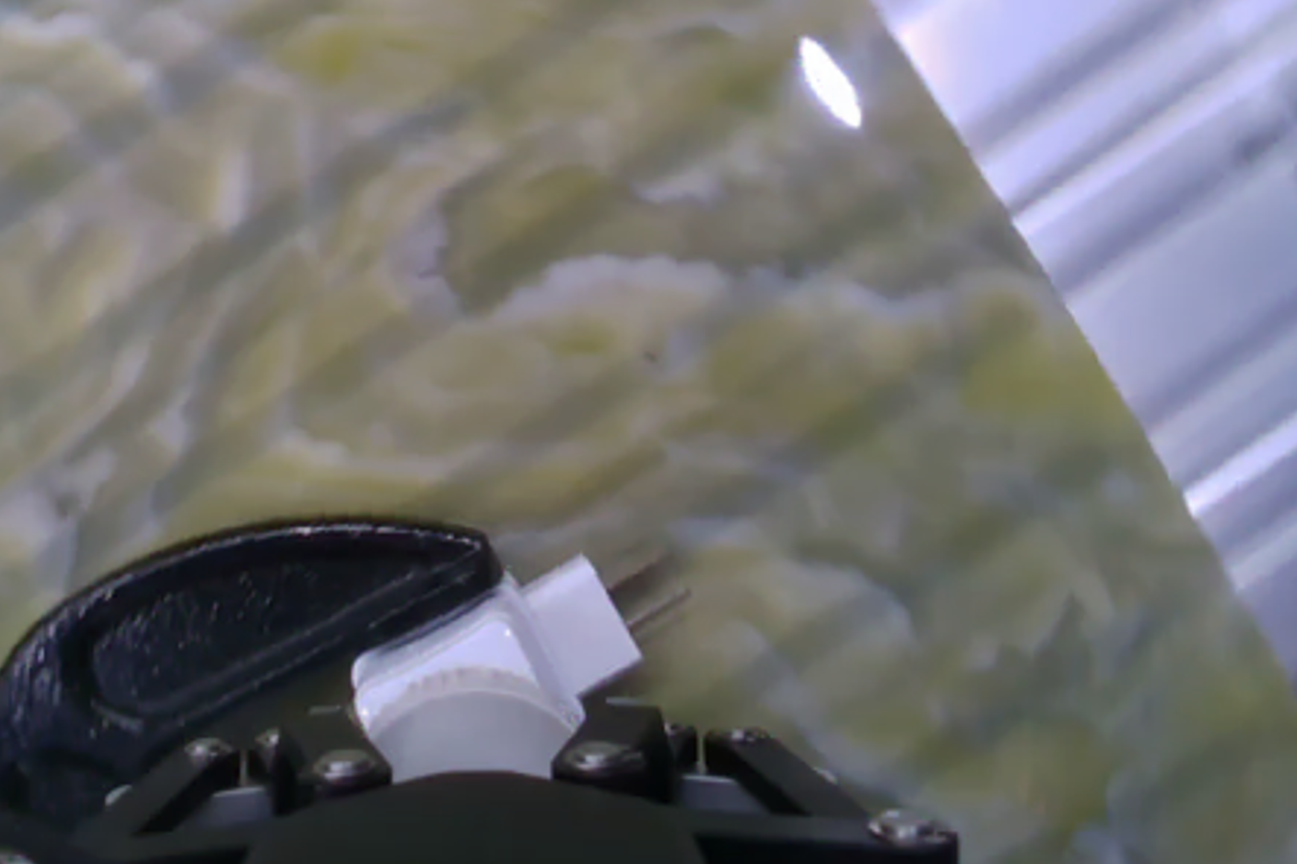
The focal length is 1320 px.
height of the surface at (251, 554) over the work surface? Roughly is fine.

It's 22 mm up.

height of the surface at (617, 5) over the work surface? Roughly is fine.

Its height is 0 mm.

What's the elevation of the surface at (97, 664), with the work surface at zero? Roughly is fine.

Its height is 26 mm.

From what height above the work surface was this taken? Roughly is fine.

It's 327 mm up.

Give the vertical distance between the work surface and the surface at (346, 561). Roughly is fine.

It's 20 mm up.

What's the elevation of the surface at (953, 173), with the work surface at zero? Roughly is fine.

It's 0 mm up.

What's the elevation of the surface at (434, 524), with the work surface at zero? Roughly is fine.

Its height is 15 mm.

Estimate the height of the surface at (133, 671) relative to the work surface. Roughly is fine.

It's 25 mm up.

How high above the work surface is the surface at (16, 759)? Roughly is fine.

Its height is 28 mm.

